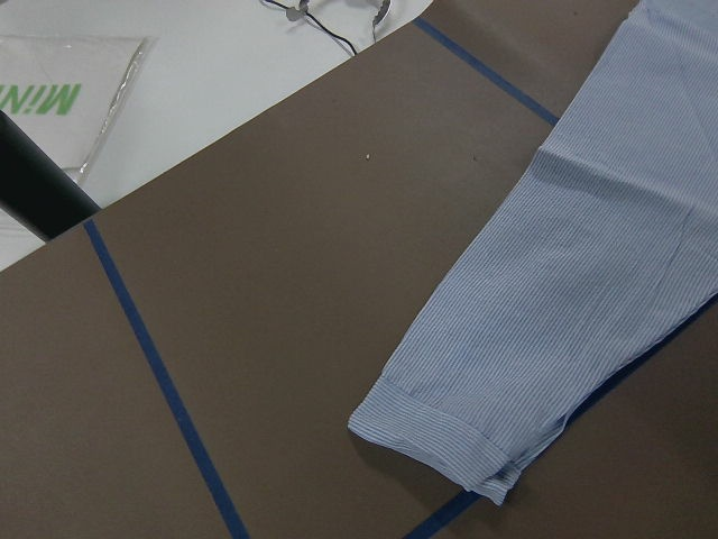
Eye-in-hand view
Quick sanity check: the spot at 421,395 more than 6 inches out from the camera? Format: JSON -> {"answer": true}
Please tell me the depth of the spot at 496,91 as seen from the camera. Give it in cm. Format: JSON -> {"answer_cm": 50.3}
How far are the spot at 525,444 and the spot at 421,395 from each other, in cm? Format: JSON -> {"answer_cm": 7.6}
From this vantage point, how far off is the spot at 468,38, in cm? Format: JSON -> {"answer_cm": 54.2}
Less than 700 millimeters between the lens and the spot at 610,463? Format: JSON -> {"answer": true}
